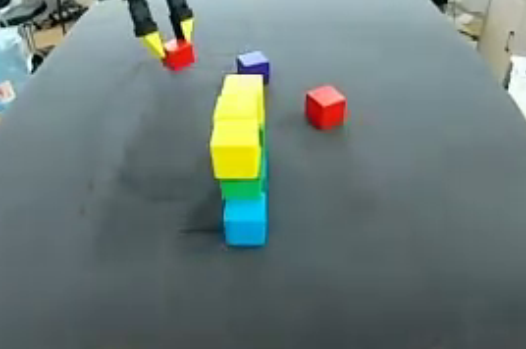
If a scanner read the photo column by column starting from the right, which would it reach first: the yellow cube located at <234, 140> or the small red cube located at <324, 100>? the small red cube
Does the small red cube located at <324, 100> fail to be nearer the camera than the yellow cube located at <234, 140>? yes
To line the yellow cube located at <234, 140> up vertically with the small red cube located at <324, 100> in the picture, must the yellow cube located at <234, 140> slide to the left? no
